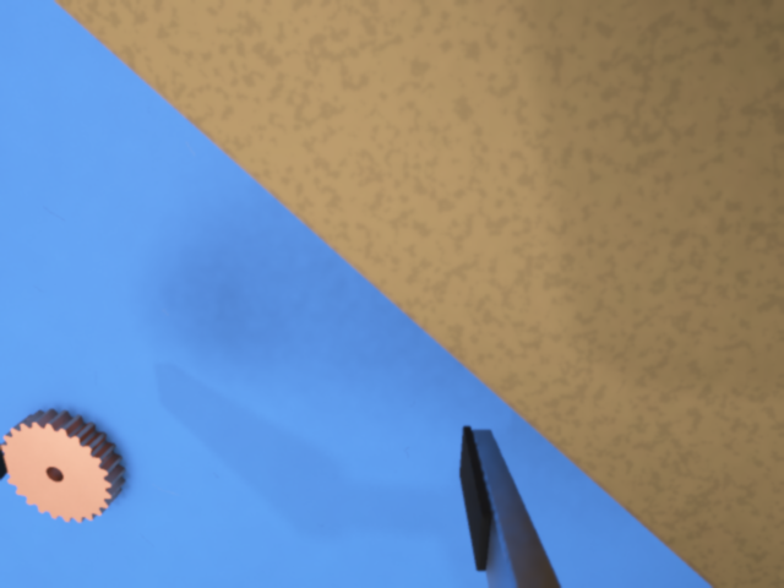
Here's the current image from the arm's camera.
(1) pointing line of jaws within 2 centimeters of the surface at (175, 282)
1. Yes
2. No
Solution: 2
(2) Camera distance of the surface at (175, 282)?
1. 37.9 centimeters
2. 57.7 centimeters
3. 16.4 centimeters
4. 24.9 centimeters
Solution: 3
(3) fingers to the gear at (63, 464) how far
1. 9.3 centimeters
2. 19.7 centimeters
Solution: 1
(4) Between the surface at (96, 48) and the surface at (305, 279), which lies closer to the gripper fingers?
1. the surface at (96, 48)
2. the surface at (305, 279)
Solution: 2
